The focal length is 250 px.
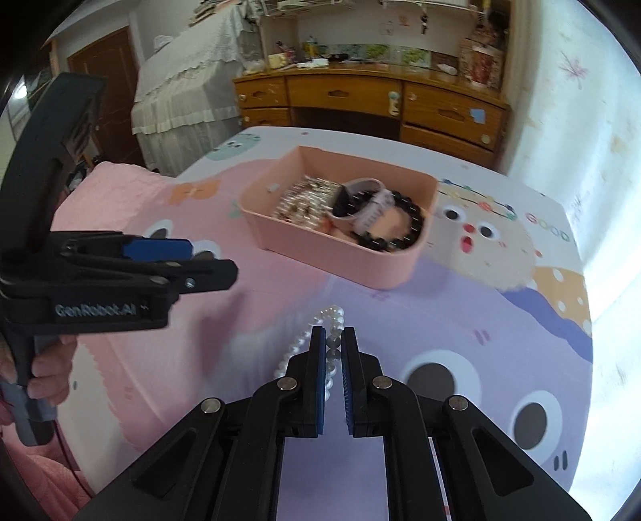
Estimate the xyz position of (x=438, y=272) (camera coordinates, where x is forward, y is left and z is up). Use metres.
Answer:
(0.211, -0.098, 0.002)

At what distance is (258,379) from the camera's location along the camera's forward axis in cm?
16.6

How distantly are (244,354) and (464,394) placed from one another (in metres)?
0.171

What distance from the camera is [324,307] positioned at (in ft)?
0.654

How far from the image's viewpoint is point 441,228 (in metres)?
0.243

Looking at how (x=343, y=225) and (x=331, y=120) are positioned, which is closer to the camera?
(x=343, y=225)

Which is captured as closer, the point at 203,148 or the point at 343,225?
the point at 343,225

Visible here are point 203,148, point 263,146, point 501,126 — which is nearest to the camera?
point 263,146

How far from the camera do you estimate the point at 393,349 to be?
0.570ft

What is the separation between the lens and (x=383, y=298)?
0.656 ft

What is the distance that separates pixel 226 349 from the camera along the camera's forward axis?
0.181 m

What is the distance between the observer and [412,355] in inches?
6.67

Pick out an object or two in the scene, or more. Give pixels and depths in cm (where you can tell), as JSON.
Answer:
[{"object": "pearl bracelet", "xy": [335, 321]}, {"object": "pink tray", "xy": [341, 257], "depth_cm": 19.1}, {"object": "cartoon-printed table cover", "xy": [501, 341], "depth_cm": 16.6}]

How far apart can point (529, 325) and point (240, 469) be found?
9.47 inches

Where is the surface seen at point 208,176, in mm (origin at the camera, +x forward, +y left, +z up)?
(353, 206, 166)

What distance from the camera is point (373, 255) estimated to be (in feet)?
0.558

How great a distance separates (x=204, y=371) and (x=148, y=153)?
2493 mm

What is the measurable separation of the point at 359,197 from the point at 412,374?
186 millimetres
